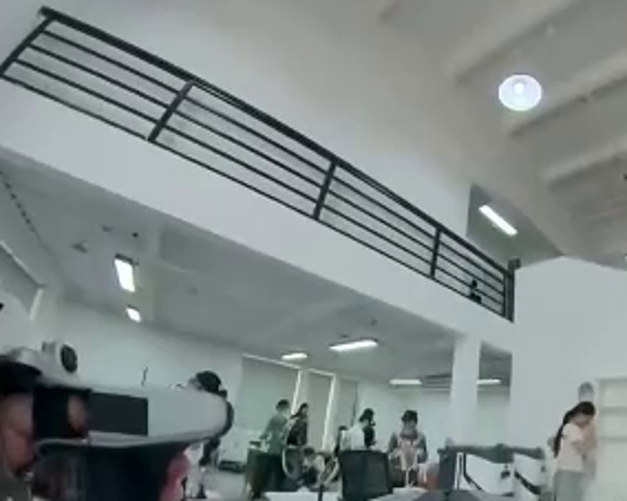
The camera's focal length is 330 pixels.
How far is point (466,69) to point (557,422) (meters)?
A straight line from point (466,69) to point (557,422) would be 4.66 metres long.
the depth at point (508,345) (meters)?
Point (508,345) appears at a camera distance of 3.47 metres.
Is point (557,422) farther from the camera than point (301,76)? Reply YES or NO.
NO.
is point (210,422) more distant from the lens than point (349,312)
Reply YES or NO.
NO.
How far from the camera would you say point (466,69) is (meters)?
Point (466,69) lies at roughly 4.11 metres from the camera.
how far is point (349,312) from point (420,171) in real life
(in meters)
Point (349,312) lies at a distance from point (420,171) of about 2.02 metres.
